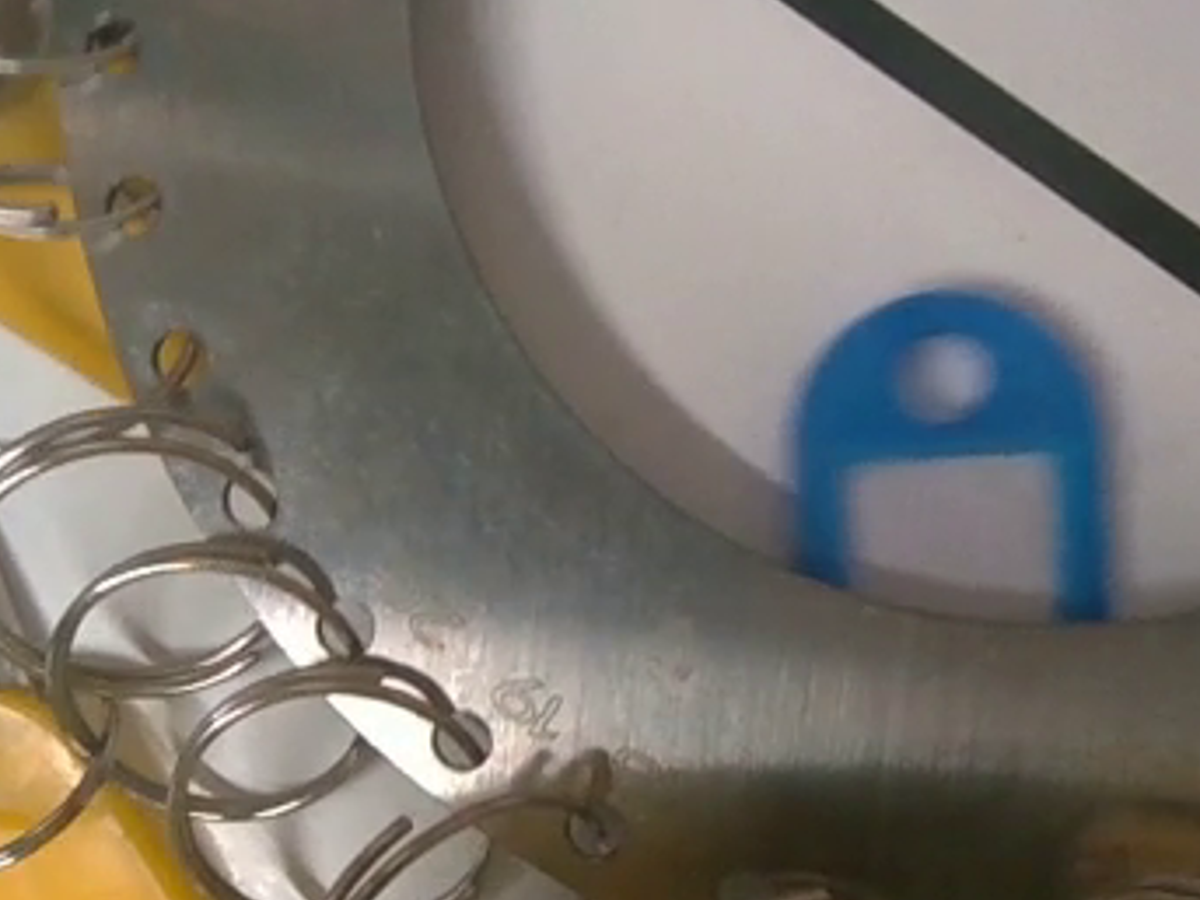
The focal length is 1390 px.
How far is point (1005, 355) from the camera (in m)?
0.100
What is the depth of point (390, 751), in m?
0.102
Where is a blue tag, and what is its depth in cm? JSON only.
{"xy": [1037, 414], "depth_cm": 10.0}
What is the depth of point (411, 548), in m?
0.100
